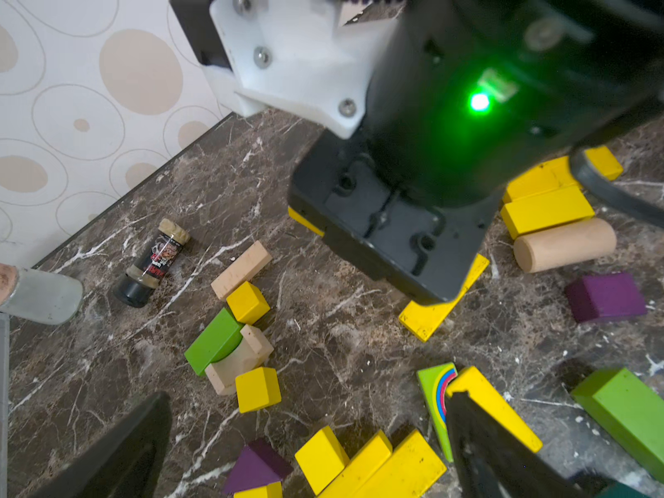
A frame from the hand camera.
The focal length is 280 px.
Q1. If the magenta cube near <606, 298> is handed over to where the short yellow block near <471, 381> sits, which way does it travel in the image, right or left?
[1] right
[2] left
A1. [2]

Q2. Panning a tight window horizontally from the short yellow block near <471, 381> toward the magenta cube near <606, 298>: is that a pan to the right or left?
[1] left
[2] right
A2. [2]

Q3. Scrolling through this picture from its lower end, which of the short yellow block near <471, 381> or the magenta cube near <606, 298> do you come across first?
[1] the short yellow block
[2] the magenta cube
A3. [1]

